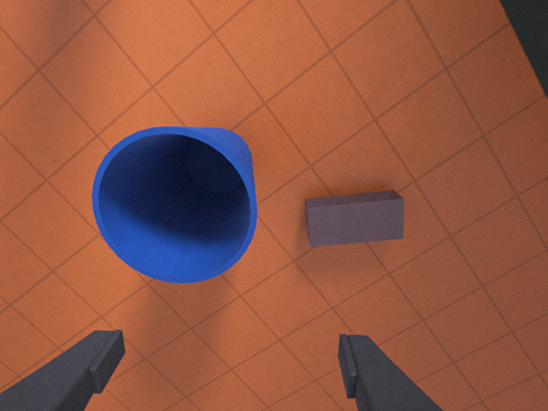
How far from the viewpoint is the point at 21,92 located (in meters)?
0.248

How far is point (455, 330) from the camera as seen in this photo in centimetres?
30.5

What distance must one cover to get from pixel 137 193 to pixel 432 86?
0.210 meters

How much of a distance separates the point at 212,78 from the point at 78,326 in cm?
25.3

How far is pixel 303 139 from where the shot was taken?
0.255 metres

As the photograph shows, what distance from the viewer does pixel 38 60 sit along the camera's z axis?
24.1 centimetres

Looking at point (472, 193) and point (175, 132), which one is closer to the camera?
point (175, 132)

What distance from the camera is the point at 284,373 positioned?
1.063 feet

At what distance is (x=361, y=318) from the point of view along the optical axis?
0.303 meters

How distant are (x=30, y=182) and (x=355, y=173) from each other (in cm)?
25.6

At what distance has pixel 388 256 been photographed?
284 mm

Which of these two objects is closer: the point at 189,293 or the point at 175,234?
the point at 175,234

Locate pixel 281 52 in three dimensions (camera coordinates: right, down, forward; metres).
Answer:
(0.005, -0.106, 0.237)

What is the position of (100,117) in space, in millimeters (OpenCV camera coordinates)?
(-129, -65, 253)

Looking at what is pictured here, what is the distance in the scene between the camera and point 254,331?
0.310 meters

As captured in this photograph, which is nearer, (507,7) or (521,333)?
(521,333)

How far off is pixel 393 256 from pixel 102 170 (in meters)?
0.228
